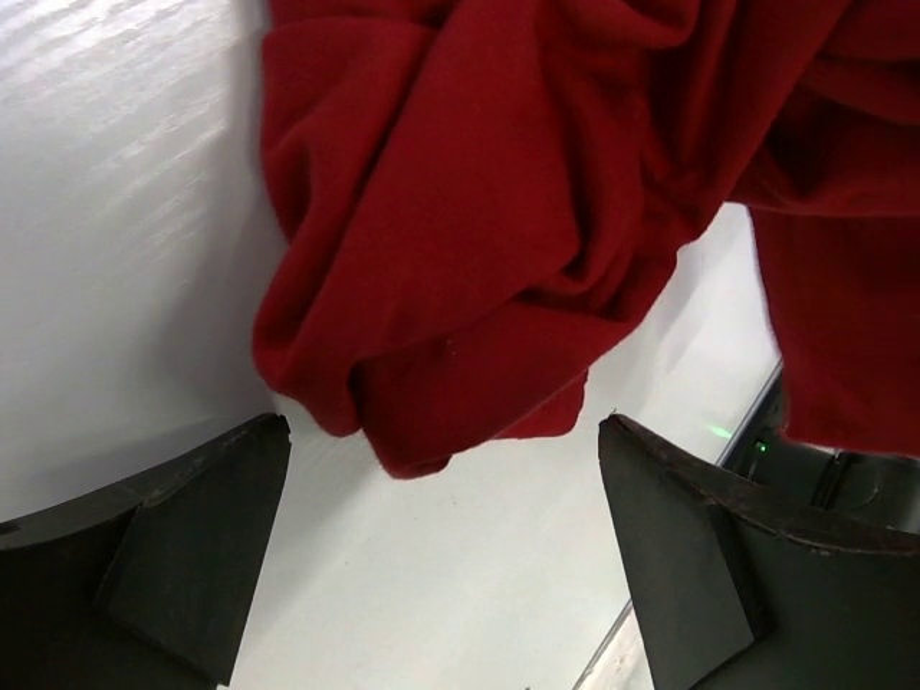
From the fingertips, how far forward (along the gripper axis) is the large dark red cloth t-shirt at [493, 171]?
0.02 meters
